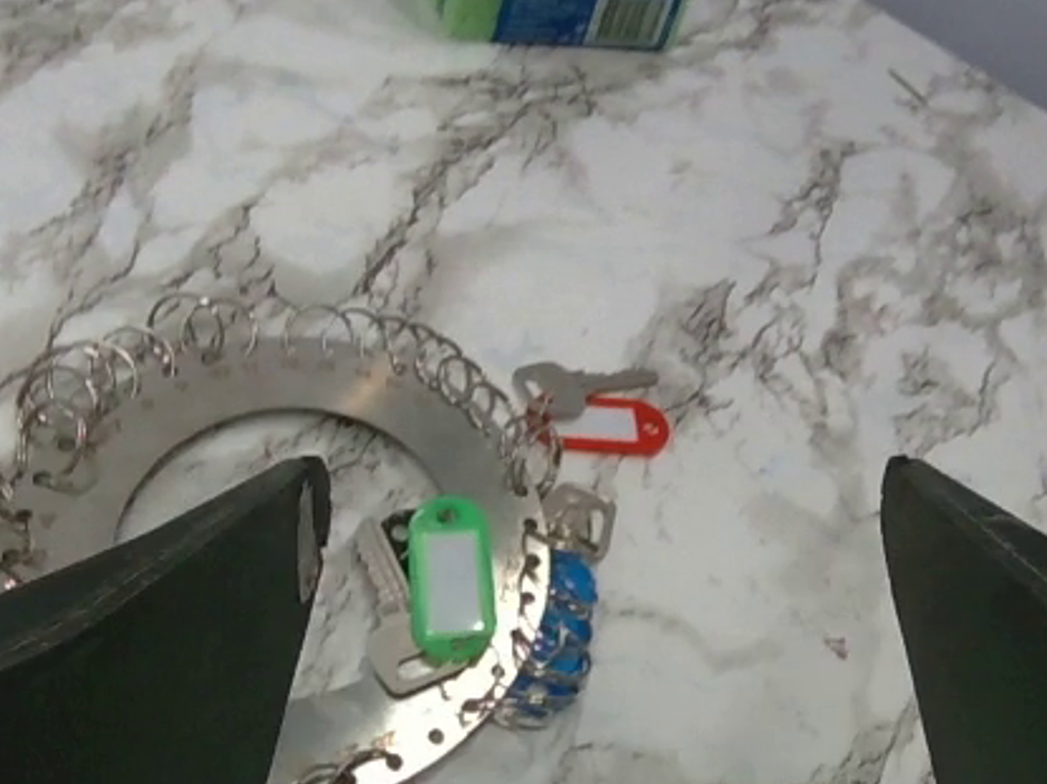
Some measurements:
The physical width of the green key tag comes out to 2.3 cm.
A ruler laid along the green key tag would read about 4.8 cm.
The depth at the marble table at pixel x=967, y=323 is 43.4 cm.
